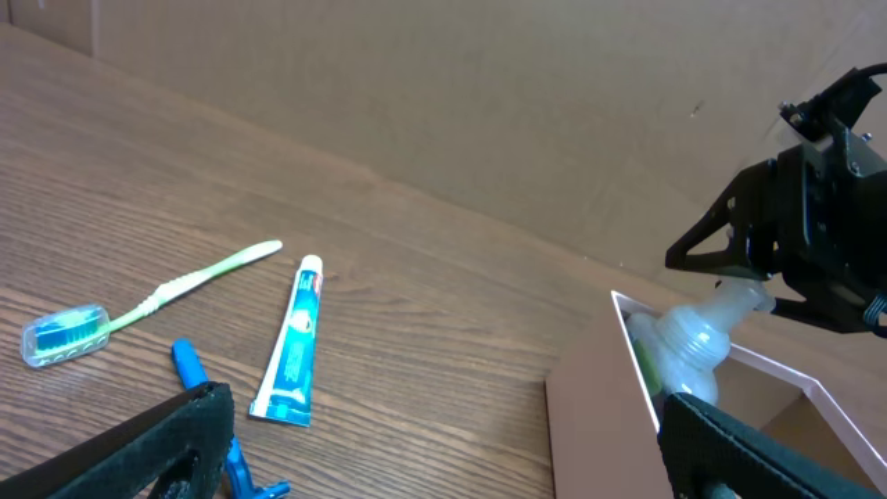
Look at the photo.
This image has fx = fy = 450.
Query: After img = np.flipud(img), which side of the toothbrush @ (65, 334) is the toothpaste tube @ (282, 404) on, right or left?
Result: right
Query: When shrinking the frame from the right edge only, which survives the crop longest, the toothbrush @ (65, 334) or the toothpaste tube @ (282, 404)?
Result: the toothbrush
